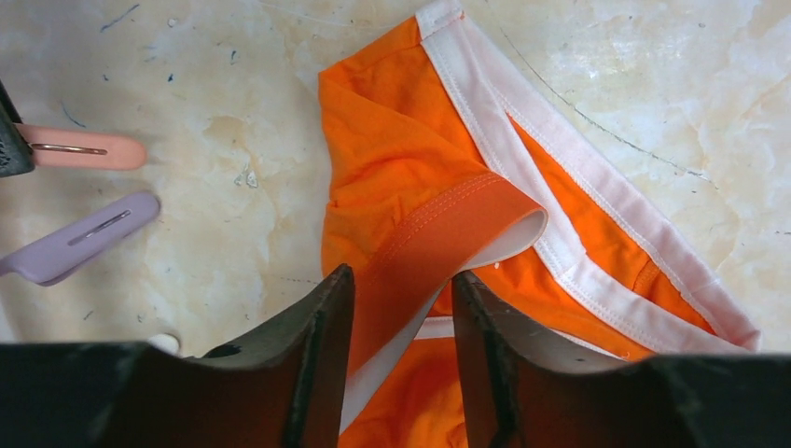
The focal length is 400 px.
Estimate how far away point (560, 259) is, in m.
0.167
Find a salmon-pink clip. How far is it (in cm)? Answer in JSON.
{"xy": [64, 148], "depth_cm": 15.5}
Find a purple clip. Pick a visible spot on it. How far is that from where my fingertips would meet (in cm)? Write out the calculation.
Where the fingertips would meet: at (402, 276), depth ≈ 14.9 cm
Purple clip: at (48, 260), depth ≈ 15.7 cm
Forward = object depth - fingertip depth = 15.7 - 14.9 = 0.8 cm
Right of the fingertips ≈ -14.0 cm
Down from the fingertips ≈ -0.5 cm
Straight-line distance = sqrt(forward^2 + right^2 + down^2) = sqrt(0.8^2 + (-14.0)^2 + (-0.5)^2) = 14.0 cm
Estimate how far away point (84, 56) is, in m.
0.199
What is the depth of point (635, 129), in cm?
16.8
